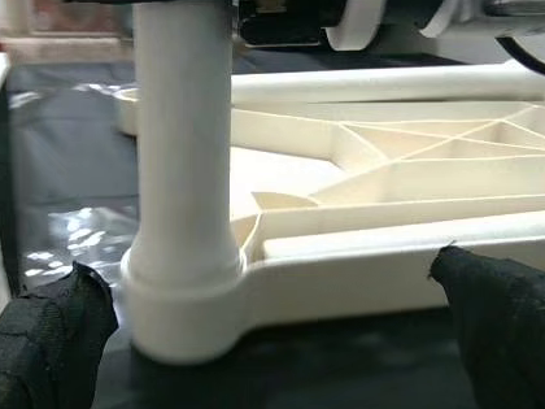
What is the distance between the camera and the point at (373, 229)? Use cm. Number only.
24.0
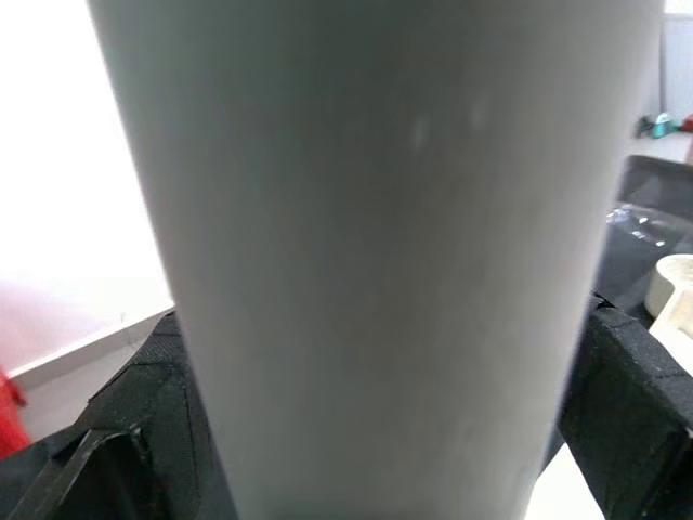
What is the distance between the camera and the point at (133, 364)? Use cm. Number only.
7.0
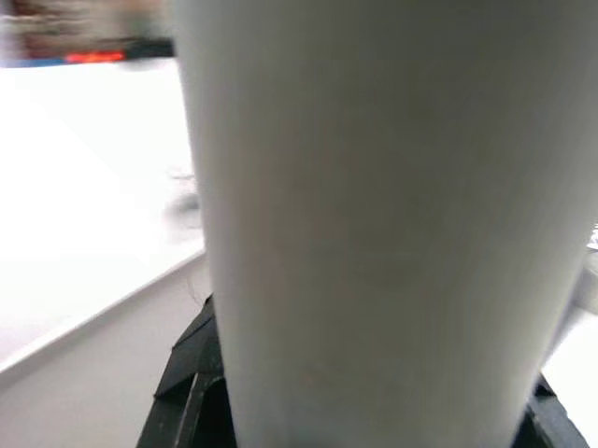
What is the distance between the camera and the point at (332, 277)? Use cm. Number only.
4.4
